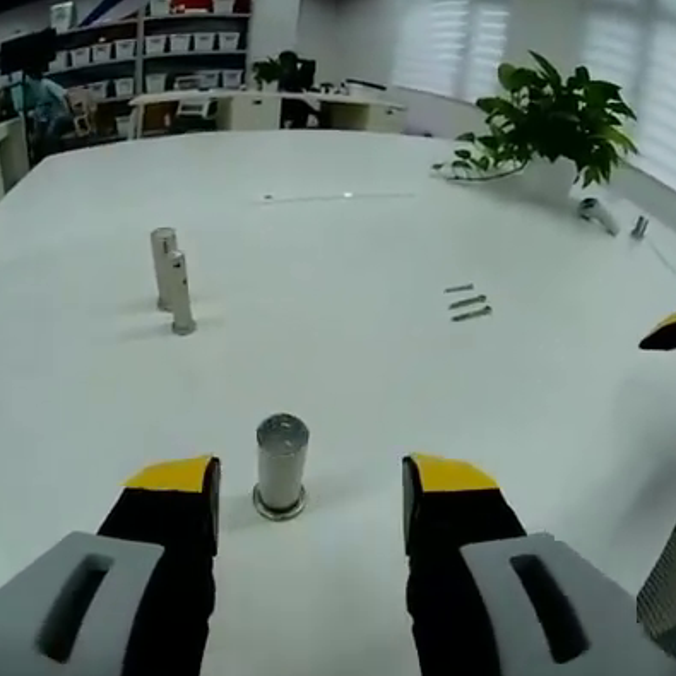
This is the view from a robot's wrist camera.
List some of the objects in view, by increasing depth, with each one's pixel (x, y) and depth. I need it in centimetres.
- silver metal cylinder: [279, 493], 14.6 cm
- silver metal cylinder: [177, 291], 24.3 cm
- silver metal cylinder: [163, 240], 24.9 cm
- green potted plant: [539, 117], 58.7 cm
- white desk: [238, 110], 252.4 cm
- white storage bin: [124, 48], 341.0 cm
- white storage bin: [154, 45], 352.6 cm
- white storage bin: [178, 43], 363.3 cm

